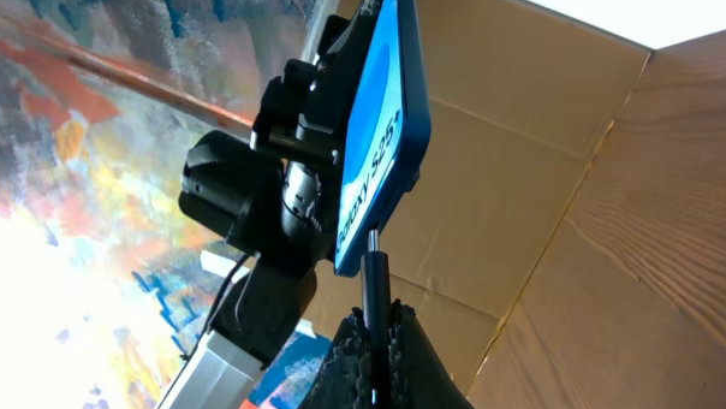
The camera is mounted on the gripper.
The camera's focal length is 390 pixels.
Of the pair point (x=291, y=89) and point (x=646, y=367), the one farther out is point (x=646, y=367).
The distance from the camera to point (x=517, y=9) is 72.4 centimetres.
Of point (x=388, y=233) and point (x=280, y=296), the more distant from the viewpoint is point (x=388, y=233).
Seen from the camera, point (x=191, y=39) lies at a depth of 87.1 centimetres.
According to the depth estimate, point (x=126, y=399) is 112.5 centimetres from the camera.
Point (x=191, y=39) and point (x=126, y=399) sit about 101.2 centimetres from each other.
